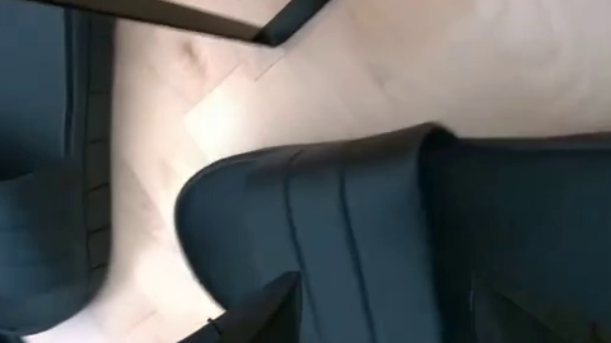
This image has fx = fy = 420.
- In the picture from the camera on the wrist, what's the up/down difference between the wide strap seen at <336, 210> and the gripper's direction line? Use a full sentence.
- The up/down move of the end effector in its own frame that lines it up with the wide strap seen at <336, 210> is 0.9 centimetres up.
- How far must you still advance to be level with the wide strap seen at <336, 210>? Use a full sentence.
- Projected onto the approach axis, the distance from the fingertips to the wide strap seen at <336, 210> comes to 3.5 centimetres.
- Left/right offset of the wide strap seen at <336, 210> with respect to the end effector? Use a full sentence.
- The left/right displacement of the wide strap seen at <336, 210> relative to the tool tip is 1.4 centimetres left.
